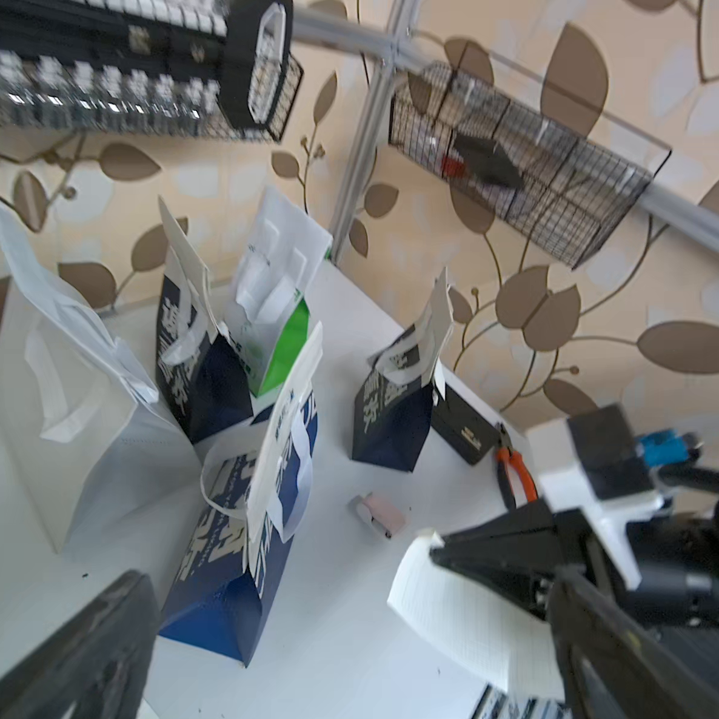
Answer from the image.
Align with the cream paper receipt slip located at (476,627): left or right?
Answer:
right
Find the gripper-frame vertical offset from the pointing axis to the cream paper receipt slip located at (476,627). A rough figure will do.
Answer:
18 cm down
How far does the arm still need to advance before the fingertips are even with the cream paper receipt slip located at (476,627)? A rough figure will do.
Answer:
10 cm
